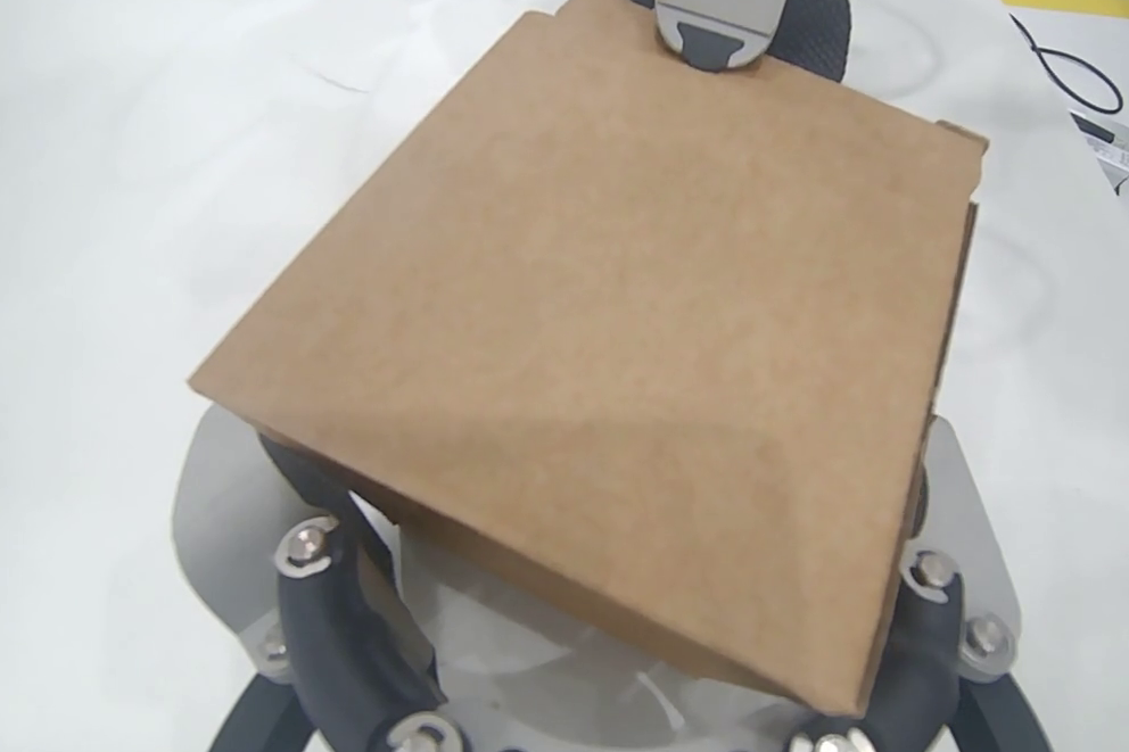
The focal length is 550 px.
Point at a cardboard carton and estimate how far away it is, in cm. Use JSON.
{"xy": [619, 330], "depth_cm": 8.3}
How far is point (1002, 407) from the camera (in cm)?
15.8
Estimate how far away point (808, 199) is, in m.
0.10
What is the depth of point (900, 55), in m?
0.23
